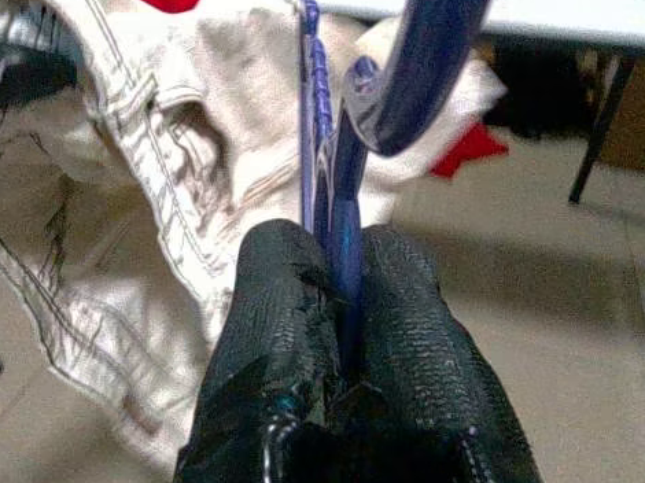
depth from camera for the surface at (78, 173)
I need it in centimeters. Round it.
Looks like 29 centimeters.
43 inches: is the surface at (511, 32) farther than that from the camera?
Nope.
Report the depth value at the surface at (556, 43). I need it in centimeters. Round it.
It's about 51 centimeters away.
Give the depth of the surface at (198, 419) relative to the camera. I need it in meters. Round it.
Maybe 0.06 meters.
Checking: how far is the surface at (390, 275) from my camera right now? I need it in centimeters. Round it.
Looks like 8 centimeters.
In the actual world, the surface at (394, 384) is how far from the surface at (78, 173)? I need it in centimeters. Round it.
Around 28 centimeters, point to point.
